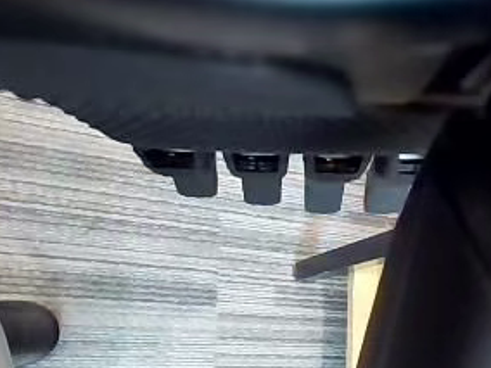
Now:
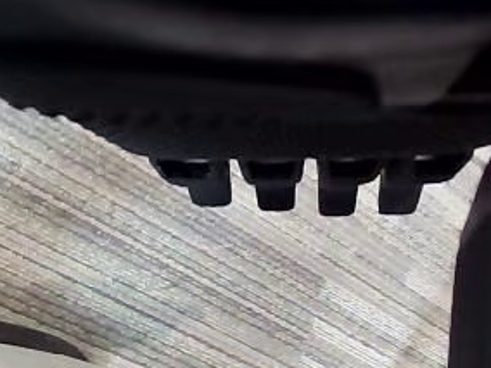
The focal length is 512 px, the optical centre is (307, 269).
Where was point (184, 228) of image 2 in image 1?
[79, 181]
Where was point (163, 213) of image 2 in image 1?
[56, 175]
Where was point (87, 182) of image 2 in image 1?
out of view
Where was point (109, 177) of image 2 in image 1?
out of view
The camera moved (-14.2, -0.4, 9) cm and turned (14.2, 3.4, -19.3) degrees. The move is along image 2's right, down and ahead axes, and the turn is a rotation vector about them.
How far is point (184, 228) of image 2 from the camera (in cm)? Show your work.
Match in image 1: (79, 181)
Lens distortion: small
Without the rotation = (79, 181) rotated by (-14.2, -3.4, 19.3) degrees = (71, 231)
Disparity in x = 71 − 184 = -113 px
Pixels from centre = 71 − 307 = -236 px
Depth = (focal length × move right − pixels from centre × move ahead) ÷ disparity = (512 × (-14.2) − (-236) × 9) ÷ (-113) = (-7270.4 − (-2124)) ÷ (-113) = -5146.4 ÷ (-113) = 45.5 cm
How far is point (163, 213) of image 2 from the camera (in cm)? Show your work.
Match in image 1: (56, 175)
Lens distortion: small
Without the rotation = (56, 175) rotated by (-14.2, -3.4, 19.3) degrees = (51, 218)
Disparity in x = 51 − 163 = -112 px
Pixels from centre = 51 − 307 = -256 px
Depth = (focal length × move right − pixels from centre × move ahead) ÷ disparity = (512 × (-14.2) − (-256) × 9) ÷ (-112) = (-7270.4 − (-2304)) ÷ (-112) = -4966.4 ÷ (-112) = 44.3 cm
